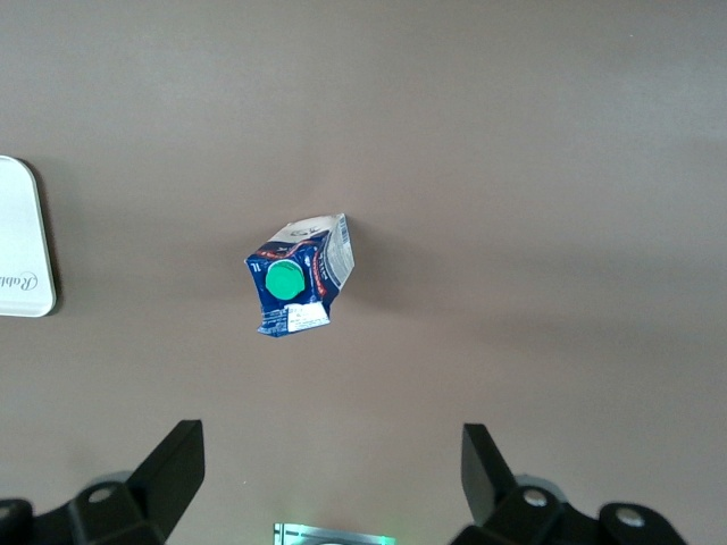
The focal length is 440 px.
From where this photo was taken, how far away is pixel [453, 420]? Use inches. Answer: 24.3
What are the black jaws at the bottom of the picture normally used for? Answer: Gripping and picking up objects.
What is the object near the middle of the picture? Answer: It is a small drink carton with a screw cap.
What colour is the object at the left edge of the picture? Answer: The object at the left edge is white.
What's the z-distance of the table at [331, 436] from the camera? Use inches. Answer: 25.2
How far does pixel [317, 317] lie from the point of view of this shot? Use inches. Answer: 14.9
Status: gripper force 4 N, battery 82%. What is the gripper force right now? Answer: The gripper force is 4 N.
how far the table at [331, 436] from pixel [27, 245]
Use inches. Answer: 19.3
